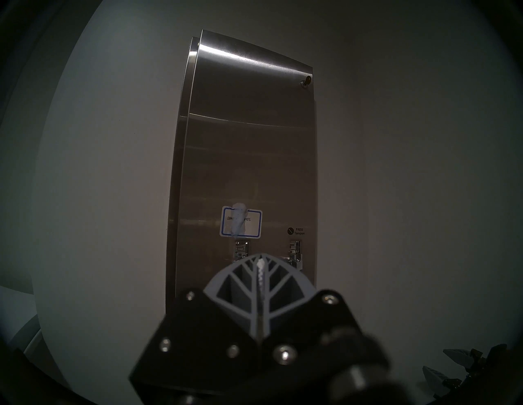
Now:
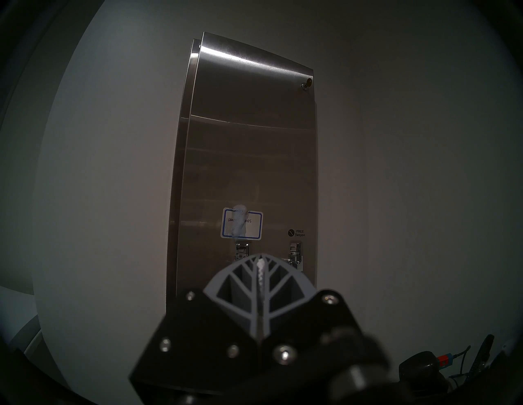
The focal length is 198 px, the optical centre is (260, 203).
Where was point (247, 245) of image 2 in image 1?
[246, 243]
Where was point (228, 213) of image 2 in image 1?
[227, 212]
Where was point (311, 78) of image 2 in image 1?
[310, 76]
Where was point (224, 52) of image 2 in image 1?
[223, 50]
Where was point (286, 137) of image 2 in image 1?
[285, 135]
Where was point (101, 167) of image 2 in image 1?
[100, 166]
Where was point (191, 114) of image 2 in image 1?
[190, 112]
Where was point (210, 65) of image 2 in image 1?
[209, 63]
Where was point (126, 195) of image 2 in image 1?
[124, 194]
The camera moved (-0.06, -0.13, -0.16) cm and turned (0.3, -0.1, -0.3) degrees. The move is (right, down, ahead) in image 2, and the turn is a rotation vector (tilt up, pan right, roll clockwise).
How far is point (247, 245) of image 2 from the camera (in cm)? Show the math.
Same point in image 1: (246, 243)
Lens distortion: small
With the camera's turn undone = (246, 243) rotated by (-0.3, 0.1, 0.3) degrees = (246, 244)
Shift in x = 246 − 247 = -1 px, too small to triangulate
Estimated depth ≈ 40.0 cm
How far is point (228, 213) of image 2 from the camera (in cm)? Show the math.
Same point in image 1: (227, 212)
Lens distortion: small
With the camera's turn undone = (227, 212) rotated by (-0.3, 0.1, 0.3) degrees = (227, 213)
Shift in x = 227 − 228 = -1 px, too small to triangulate
Estimated depth ≈ 39.0 cm
